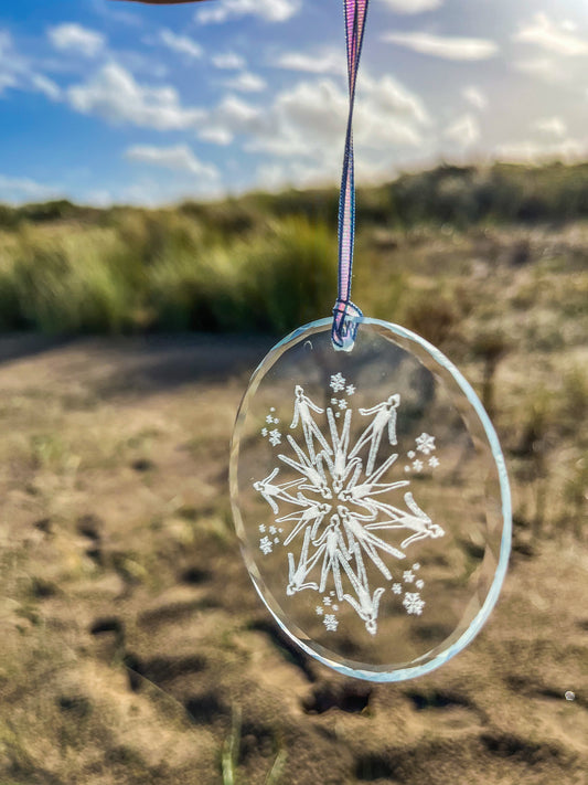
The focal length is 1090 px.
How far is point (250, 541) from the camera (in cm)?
26.7
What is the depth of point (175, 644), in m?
0.316
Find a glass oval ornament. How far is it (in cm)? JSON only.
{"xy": [369, 499], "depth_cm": 24.7}
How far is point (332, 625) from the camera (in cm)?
25.6
